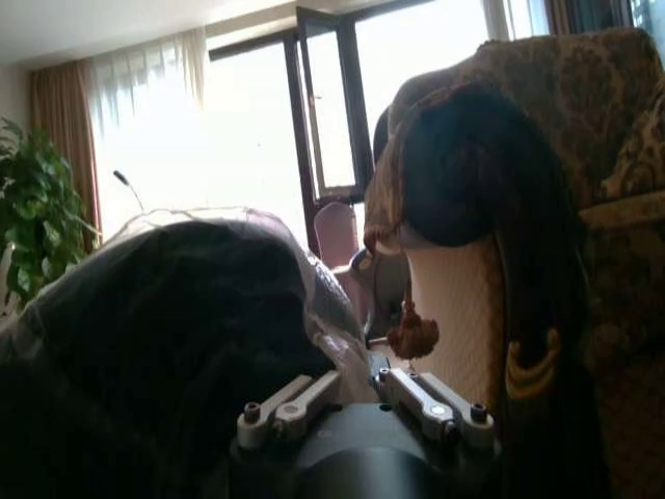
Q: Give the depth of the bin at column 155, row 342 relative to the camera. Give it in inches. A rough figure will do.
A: About 8 inches.
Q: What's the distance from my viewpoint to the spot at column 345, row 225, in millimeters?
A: About 3116 millimeters.
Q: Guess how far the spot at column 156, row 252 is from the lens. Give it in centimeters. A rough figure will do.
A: About 22 centimeters.
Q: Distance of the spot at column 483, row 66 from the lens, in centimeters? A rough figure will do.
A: About 120 centimeters.
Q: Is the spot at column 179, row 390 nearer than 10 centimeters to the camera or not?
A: No.
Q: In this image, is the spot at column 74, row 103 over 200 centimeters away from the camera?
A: Yes.
